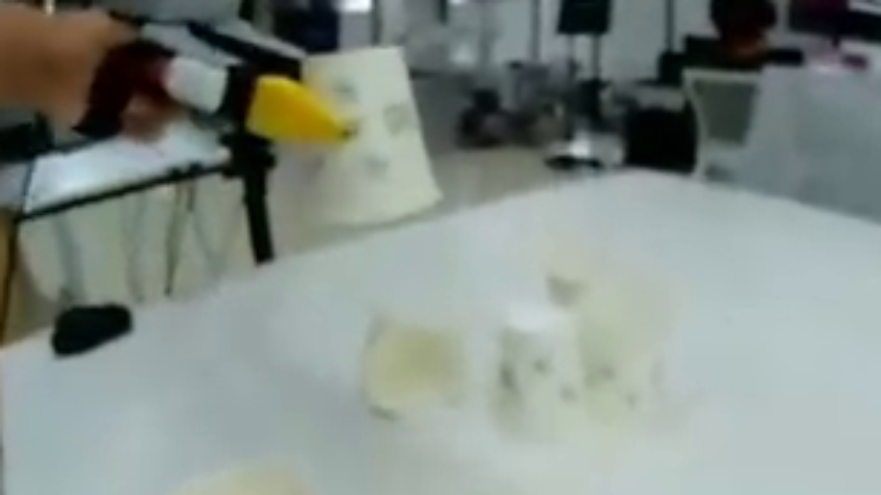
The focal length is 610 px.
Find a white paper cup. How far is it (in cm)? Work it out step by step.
Location: (539, 343)
Edges: (539, 306), (539, 436)
Size in pixels = 436 - 306 = 130 px
Physical size ≈ 8.8 cm
Distance = focal length · physical size / size in pixels = 610 · 8.8 / 130 = 41.3 cm
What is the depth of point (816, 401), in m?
0.444
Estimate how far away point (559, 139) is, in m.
5.827
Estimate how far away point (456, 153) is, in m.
5.705
